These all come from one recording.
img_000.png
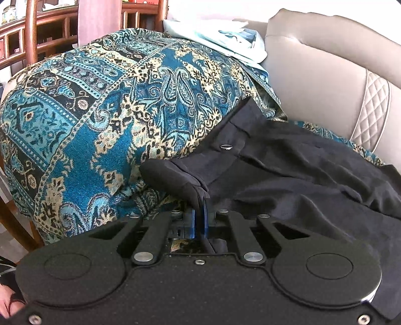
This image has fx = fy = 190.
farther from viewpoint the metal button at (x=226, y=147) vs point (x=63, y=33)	point (x=63, y=33)
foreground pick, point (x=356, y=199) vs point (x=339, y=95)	point (x=356, y=199)
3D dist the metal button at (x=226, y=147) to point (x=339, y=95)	36.9 centimeters
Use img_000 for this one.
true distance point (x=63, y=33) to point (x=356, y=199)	112.8 centimeters
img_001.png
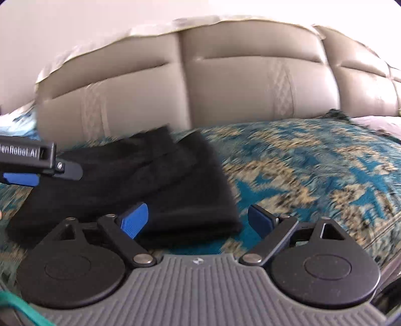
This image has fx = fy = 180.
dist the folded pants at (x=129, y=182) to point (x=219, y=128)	28.7 centimeters
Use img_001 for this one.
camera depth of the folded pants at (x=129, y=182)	25.1 centimeters
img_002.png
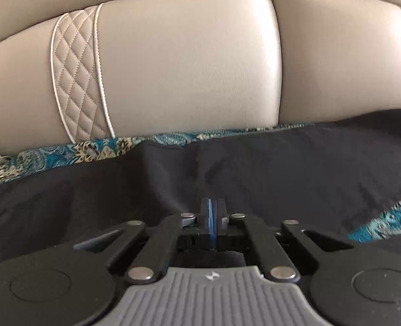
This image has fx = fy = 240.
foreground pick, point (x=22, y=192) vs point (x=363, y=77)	point (x=22, y=192)
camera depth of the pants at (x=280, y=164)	30.7 centimeters
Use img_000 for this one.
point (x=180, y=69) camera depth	28.7 centimeters
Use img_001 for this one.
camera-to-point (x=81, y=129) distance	57.2 centimeters
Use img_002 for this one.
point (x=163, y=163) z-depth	32.2 centimeters
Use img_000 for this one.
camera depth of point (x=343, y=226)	15.3 centimeters
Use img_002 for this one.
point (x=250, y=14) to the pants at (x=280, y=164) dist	23.0 centimeters
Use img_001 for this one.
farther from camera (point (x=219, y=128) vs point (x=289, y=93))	point (x=289, y=93)
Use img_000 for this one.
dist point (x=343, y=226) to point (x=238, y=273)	18.7 centimeters
